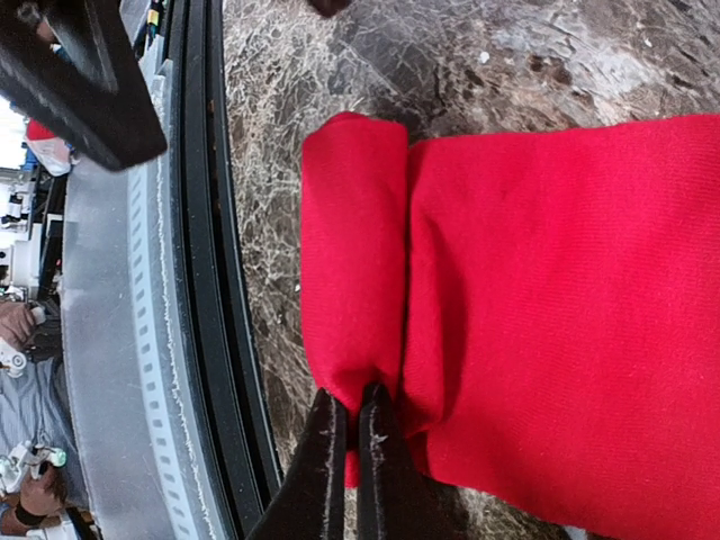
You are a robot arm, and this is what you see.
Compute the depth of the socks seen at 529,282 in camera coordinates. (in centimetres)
6.9
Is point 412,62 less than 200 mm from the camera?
yes
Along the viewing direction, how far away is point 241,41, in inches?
6.2
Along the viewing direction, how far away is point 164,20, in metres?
0.253
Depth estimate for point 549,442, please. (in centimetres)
6.2
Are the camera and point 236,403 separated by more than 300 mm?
no
